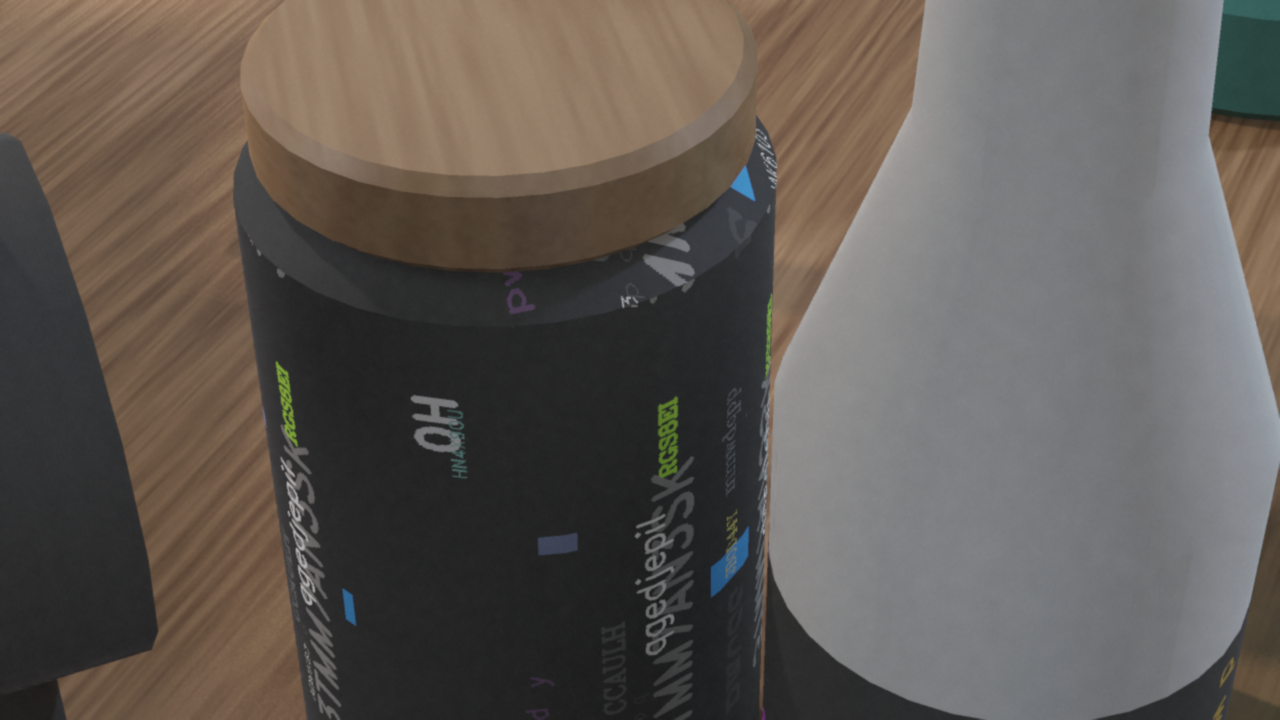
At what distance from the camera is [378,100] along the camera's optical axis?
0.302 m

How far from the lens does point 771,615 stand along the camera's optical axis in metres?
0.285

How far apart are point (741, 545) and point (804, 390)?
8.7 centimetres

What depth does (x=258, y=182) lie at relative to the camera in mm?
316

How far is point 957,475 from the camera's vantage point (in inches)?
9.68

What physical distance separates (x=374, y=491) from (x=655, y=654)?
5.2 centimetres

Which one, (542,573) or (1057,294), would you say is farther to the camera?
(542,573)

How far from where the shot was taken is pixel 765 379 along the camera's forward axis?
33.8 cm

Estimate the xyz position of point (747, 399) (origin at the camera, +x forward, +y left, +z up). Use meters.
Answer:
(0.329, -0.016, -0.006)

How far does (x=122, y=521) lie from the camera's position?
0.244 metres

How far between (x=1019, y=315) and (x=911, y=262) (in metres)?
0.014

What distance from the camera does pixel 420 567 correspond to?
12.74 inches

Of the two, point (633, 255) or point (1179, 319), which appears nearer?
point (1179, 319)

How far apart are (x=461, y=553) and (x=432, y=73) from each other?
0.221 feet

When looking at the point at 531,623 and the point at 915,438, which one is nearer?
the point at 915,438

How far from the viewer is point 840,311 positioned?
0.840 feet

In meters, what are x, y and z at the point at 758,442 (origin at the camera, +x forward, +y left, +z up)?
(0.341, -0.018, -0.012)
